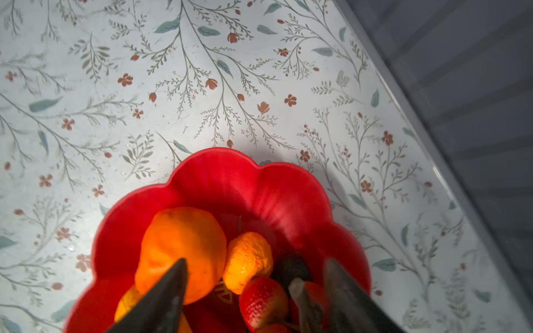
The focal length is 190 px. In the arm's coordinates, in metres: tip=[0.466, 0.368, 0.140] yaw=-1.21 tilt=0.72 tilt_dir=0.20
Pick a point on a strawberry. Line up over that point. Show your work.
Strawberry: at (263, 302)
Where the gripper would land: (242, 241)
Gap right in the picture ≈ 0.016 m
Gap up in the picture ≈ -0.038 m
Picture right, in the arm's axes = (cos(yaw), sin(yaw)) = (cos(-1.21), sin(-1.21)) = (0.353, -0.936)
Picture up, in the arm's axes = (-sin(yaw), cos(yaw)) = (0.936, 0.353)
Move = gap right × picture right + gap up × picture up = 0.016 × (0.353, -0.936) + (-0.038) × (0.936, 0.353) = (-0.030, -0.028) m
Target = tip + move = (0.466, 0.368) + (-0.030, -0.028) = (0.436, 0.340) m
Distance to move = √((-0.030)² + (-0.028)²) = 0.041 m
Lined up before the move (within 0.02 m)? 0.041 ≥ 0.02, so no
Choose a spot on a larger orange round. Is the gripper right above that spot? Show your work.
Larger orange round: at (184, 232)
Where the gripper would land: (242, 241)
Gap right in the picture ≈ -0.048 m
Gap up in the picture ≈ 0.011 m
Picture right, in the arm's axes = (cos(yaw), sin(yaw)) = (cos(-1.21), sin(-1.21)) = (0.353, -0.936)
Picture up, in the arm's axes = (-sin(yaw), cos(yaw)) = (0.936, 0.353)
Move = gap right × picture right + gap up × picture up = -0.048 × (0.353, -0.936) + 0.011 × (0.936, 0.353) = (-0.007, 0.049) m
Target = tip + move = (0.466, 0.368) + (-0.007, 0.049) = (0.459, 0.417) m
Distance to move = √((-0.007)² + 0.049²) = 0.049 m
Lined up (within 0.02 m)? 0.049 ≥ 0.02, so no
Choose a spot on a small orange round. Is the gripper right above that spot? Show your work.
Small orange round: at (248, 259)
Where the gripper would land: (242, 241)
Gap right in the picture ≈ 0.005 m
Gap up in the picture ≈ -0.014 m
Picture right, in the arm's axes = (cos(yaw), sin(yaw)) = (cos(-1.21), sin(-1.21)) = (0.353, -0.936)
Picture up, in the arm's axes = (-sin(yaw), cos(yaw)) = (0.936, 0.353)
Move = gap right × picture right + gap up × picture up = 0.005 × (0.353, -0.936) + (-0.014) × (0.936, 0.353) = (-0.011, -0.010) m
Target = tip + move = (0.466, 0.368) + (-0.011, -0.010) = (0.455, 0.358) m
Distance to move = √((-0.011)² + (-0.010)²) = 0.015 m
Lined up (within 0.02 m)? 0.015 < 0.02, so yes
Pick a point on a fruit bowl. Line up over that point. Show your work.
Fruit bowl: at (278, 199)
Where the gripper would land: (242, 241)
Gap right in the picture ≈ 0.039 m
Gap up in the picture ≈ 0.038 m
Picture right, in the arm's axes = (cos(yaw), sin(yaw)) = (cos(-1.21), sin(-1.21)) = (0.353, -0.936)
Picture up, in the arm's axes = (-sin(yaw), cos(yaw)) = (0.936, 0.353)
Move = gap right × picture right + gap up × picture up = 0.039 × (0.353, -0.936) + 0.038 × (0.936, 0.353) = (0.049, -0.023) m
Target = tip + move = (0.466, 0.368) + (0.049, -0.023) = (0.515, 0.345) m
Distance to move = √(0.049² + (-0.023)²) = 0.054 m
Lined up before the move (within 0.02 m)? 0.054 ≥ 0.02, so no
